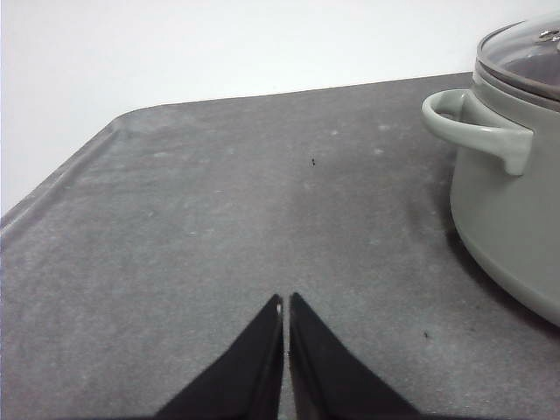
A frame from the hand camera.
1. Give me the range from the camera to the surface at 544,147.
19 cm
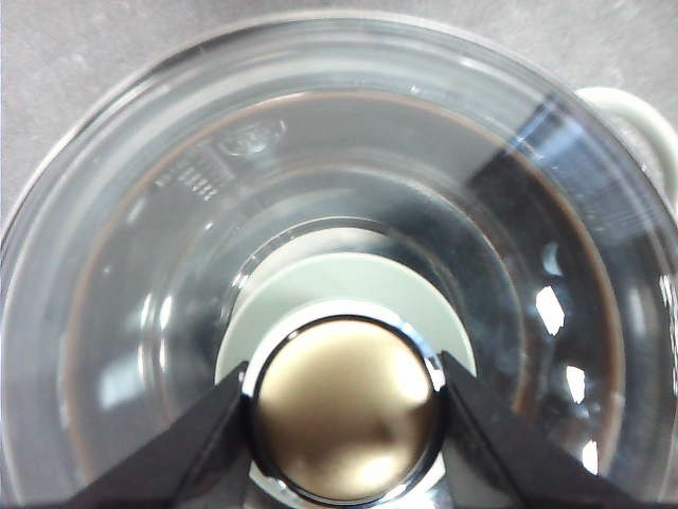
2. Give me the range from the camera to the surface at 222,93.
18 cm
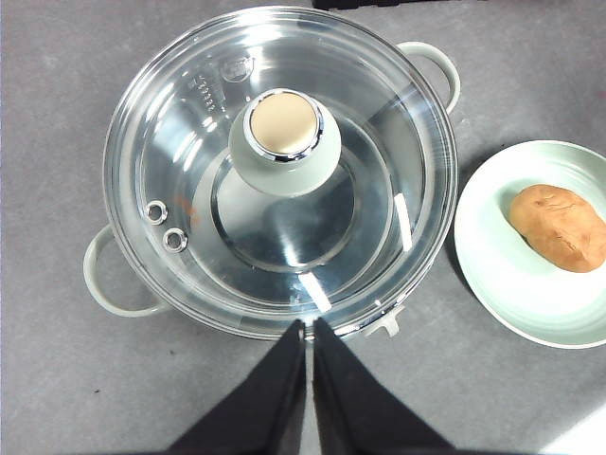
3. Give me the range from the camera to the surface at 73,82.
46 cm
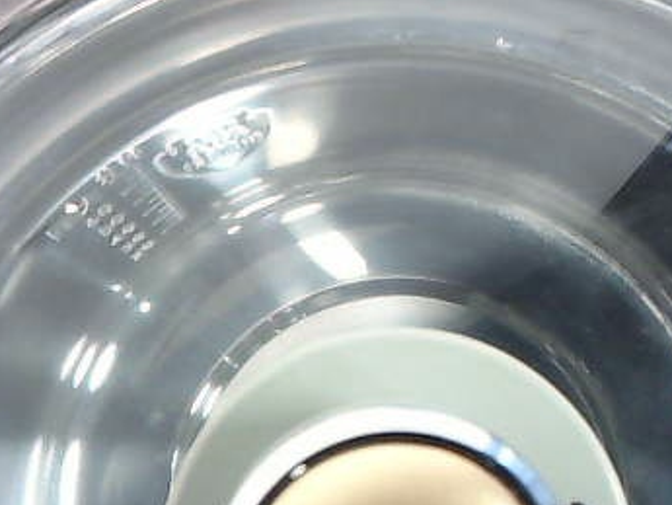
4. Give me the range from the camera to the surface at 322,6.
19 cm
